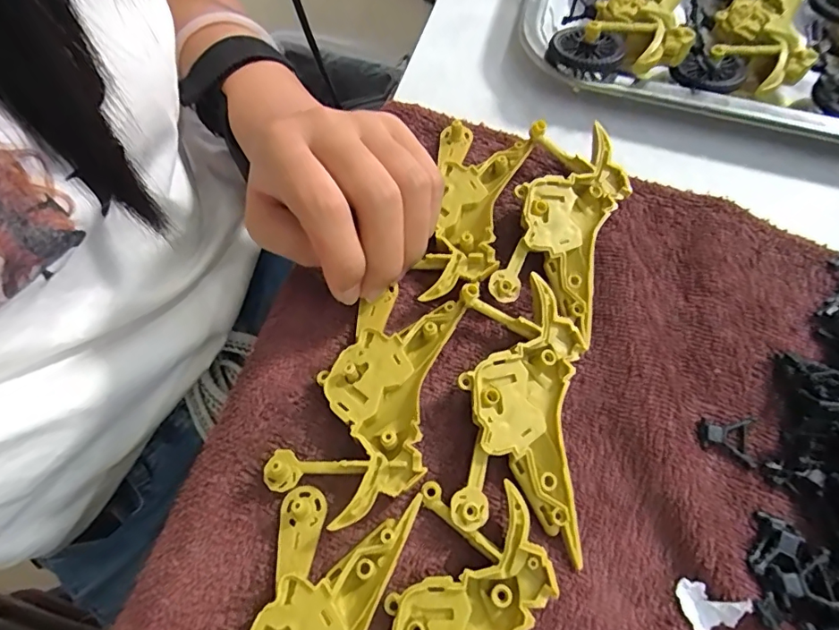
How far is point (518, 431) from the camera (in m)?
0.187
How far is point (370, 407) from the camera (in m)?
0.191
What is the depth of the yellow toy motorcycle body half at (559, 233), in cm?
22.6
